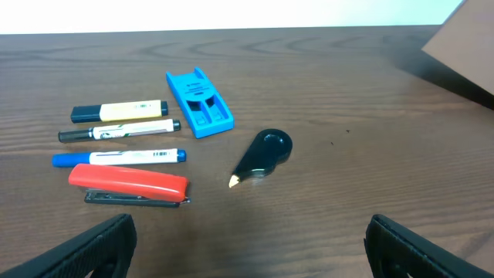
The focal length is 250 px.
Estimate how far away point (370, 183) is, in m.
0.28
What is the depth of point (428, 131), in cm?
35.7
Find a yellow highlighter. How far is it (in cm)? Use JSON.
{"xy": [109, 112], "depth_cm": 32.0}
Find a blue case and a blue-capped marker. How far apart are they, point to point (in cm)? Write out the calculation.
Blue case: at (201, 103), depth ~ 33.3 cm
Blue-capped marker: at (174, 155), depth ~ 27.9 cm
Offset across the image ~ 6.9 cm
Depth offset = 33.3 - 27.9 = 5.4 cm
Total distance = sqrt(offset across the image**2 + depth offset**2) = sqrt(6.9**2 + 5.4**2) = 8.8 cm
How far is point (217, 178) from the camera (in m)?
0.28
